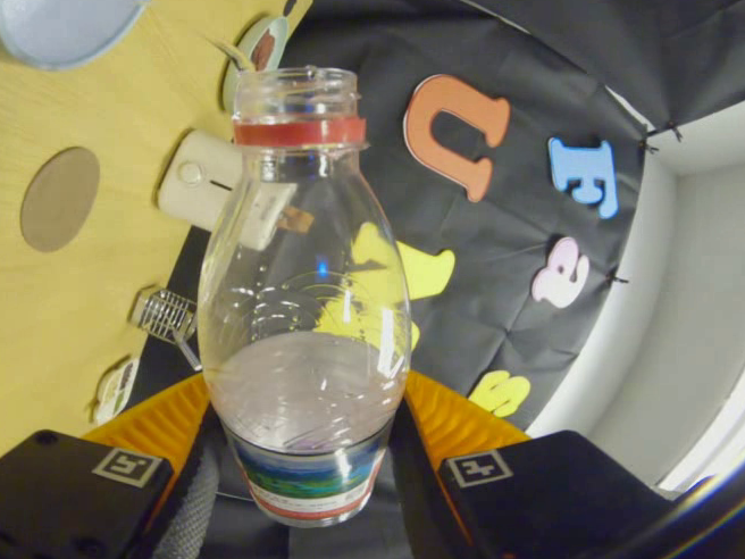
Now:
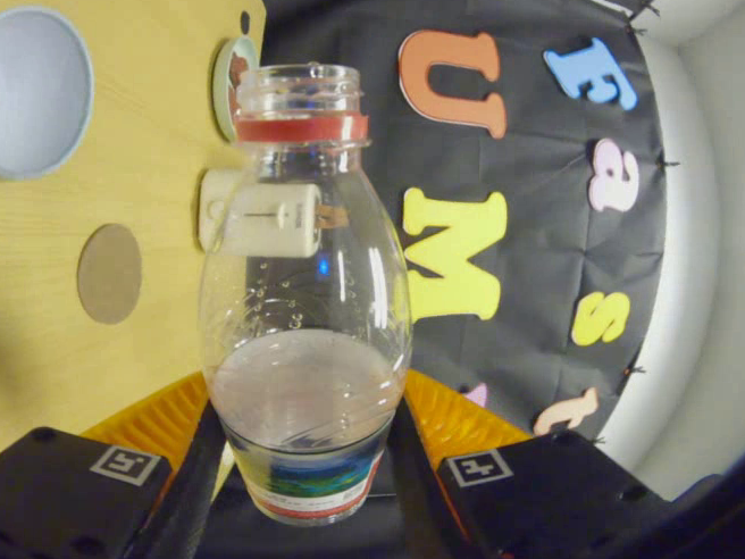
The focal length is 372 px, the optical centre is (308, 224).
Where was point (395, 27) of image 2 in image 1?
[424, 63]
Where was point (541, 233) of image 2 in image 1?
[475, 302]
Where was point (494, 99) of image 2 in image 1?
[485, 164]
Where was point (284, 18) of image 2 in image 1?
[324, 15]
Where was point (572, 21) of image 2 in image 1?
[593, 117]
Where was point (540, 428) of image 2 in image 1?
hidden
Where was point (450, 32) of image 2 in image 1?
[473, 87]
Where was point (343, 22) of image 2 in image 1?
[378, 40]
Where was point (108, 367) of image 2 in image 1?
[16, 291]
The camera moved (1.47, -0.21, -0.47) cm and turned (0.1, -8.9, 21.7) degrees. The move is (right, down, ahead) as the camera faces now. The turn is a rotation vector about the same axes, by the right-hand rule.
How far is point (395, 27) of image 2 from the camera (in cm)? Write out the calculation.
Same point in image 1: (424, 63)
Lens distortion: too large to triangulate
Depth by eye ~ 83.4 cm
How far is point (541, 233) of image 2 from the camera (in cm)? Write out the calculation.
Same point in image 1: (475, 302)
Lens distortion: too large to triangulate
Depth by eye ~ 86.7 cm
